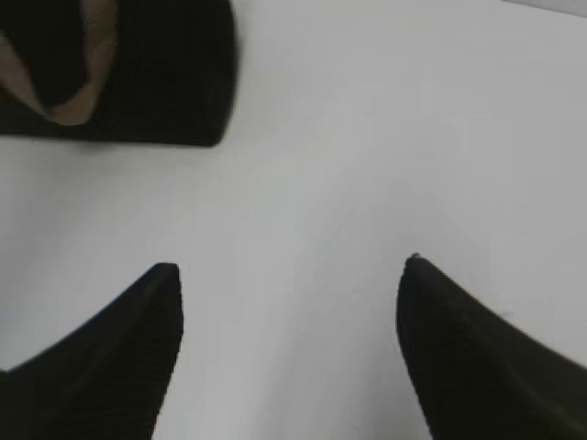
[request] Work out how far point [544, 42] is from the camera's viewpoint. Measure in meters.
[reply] 0.39
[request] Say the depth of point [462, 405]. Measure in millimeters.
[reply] 83
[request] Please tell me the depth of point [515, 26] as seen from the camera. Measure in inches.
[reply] 16
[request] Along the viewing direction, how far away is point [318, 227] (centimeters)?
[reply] 34
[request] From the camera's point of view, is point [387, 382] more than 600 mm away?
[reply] No
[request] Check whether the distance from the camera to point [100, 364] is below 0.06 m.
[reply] No
